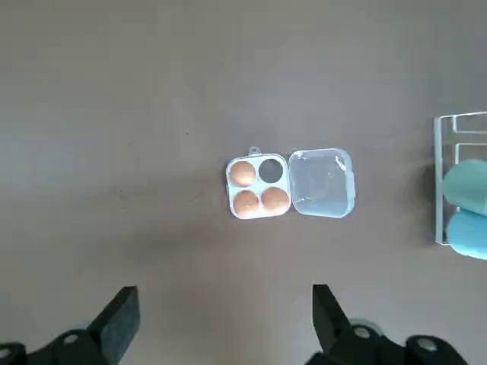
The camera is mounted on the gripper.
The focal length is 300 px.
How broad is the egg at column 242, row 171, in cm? 4.0 cm
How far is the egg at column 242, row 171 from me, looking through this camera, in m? 0.468 m
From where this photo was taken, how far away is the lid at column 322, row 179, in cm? 47.7 cm
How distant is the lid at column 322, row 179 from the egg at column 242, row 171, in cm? 13.0 cm
